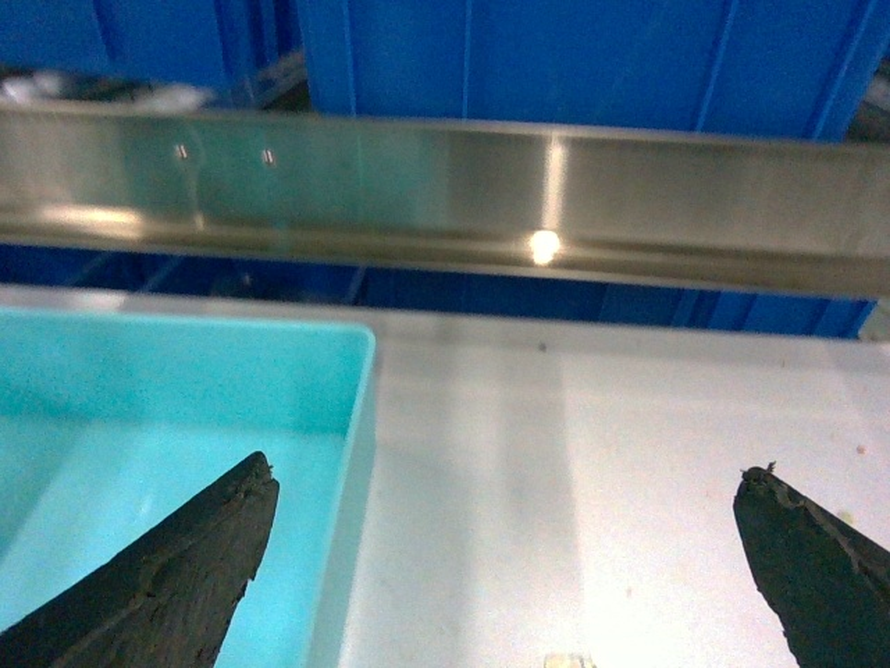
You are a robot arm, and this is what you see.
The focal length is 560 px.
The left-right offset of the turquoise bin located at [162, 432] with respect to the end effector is 21.4 cm left.
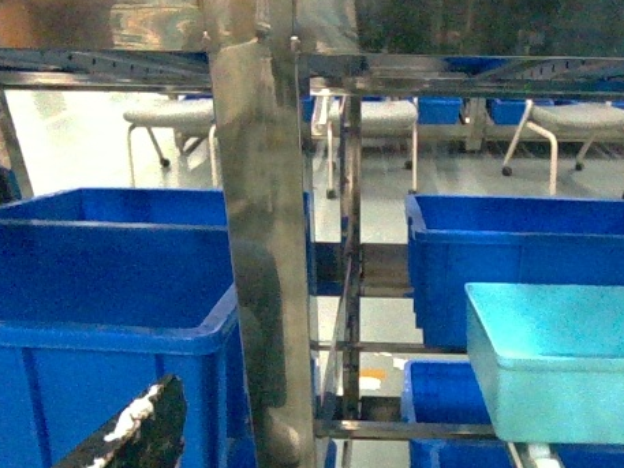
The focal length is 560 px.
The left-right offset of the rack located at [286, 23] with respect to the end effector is 4.0 cm left.
